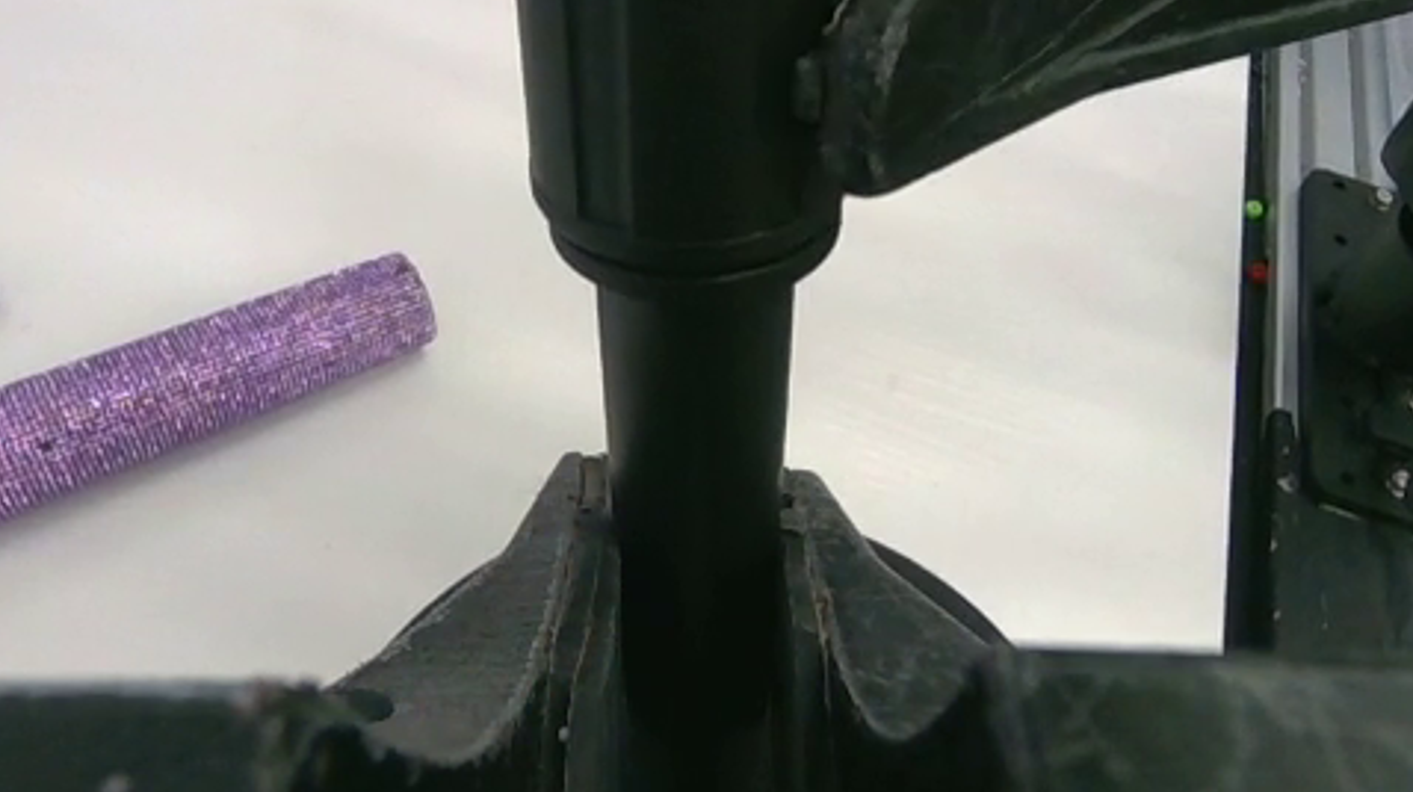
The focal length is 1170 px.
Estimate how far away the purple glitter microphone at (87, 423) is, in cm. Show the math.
Actual size ≈ 3.7 cm
Opposite edges: (63, 367), (109, 473)
Apparent size = √((109 - 63)² + (473 - 367)²) = 116 px
Distance from the camera = focal length · actual size / apparent size = 1170 · 3.7 / 116 = 37.3 cm
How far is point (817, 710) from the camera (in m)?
0.09
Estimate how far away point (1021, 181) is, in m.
0.55
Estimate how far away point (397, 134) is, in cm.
50.3
